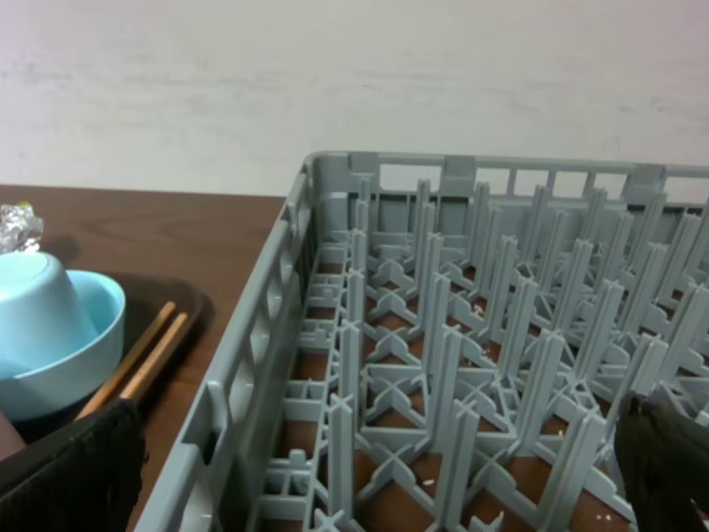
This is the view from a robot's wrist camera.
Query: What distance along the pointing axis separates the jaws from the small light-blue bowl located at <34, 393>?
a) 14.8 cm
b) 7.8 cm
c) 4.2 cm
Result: a
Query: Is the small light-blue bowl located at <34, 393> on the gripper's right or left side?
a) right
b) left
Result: b
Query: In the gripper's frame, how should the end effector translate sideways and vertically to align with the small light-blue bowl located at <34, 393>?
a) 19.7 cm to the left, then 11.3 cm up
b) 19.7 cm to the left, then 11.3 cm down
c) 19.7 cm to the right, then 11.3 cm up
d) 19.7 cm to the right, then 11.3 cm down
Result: b
